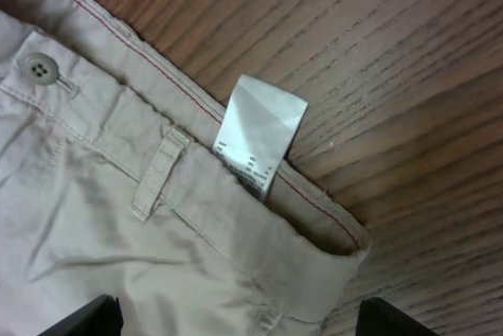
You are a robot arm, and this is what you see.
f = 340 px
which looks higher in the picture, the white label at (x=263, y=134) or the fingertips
The white label at (x=263, y=134)
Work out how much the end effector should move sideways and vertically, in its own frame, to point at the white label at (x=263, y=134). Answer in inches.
Right by 0.5in, up by 1.0in
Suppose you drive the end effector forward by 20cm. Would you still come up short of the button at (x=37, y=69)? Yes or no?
No
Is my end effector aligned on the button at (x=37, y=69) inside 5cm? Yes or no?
No
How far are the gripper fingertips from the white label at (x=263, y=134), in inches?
3.8in
